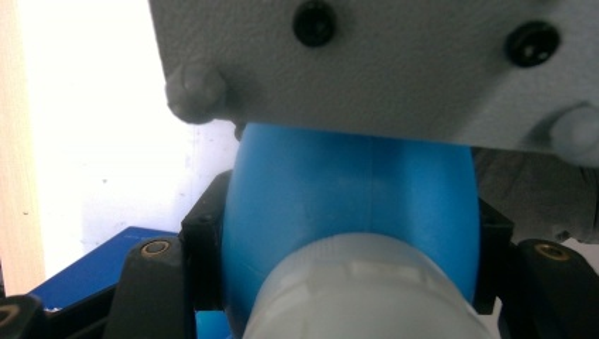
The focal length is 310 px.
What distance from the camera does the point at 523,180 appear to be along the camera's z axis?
44.0 cm

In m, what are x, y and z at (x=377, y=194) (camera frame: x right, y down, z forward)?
(0.017, 0.005, 0.066)

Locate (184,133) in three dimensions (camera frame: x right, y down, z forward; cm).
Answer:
(-13.8, -4.4, 36.5)

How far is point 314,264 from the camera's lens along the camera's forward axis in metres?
0.06

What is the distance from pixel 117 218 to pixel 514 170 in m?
0.56

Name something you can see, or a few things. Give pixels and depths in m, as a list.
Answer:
- white cap [368,297]: 0.048 m

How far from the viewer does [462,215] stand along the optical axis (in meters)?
0.07

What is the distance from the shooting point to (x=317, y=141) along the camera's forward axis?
69 mm

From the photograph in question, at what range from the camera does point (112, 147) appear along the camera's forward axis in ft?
1.24

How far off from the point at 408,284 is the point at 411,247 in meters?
0.01

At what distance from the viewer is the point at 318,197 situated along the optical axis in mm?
66

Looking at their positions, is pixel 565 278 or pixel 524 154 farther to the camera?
pixel 524 154

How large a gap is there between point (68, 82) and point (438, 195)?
1.429 ft

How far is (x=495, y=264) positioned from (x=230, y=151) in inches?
12.70

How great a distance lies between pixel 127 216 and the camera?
401 millimetres

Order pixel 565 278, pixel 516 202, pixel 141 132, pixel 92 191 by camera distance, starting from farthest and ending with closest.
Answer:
pixel 516 202 → pixel 92 191 → pixel 141 132 → pixel 565 278

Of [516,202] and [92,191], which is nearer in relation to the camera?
[92,191]

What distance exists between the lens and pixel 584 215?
456 mm
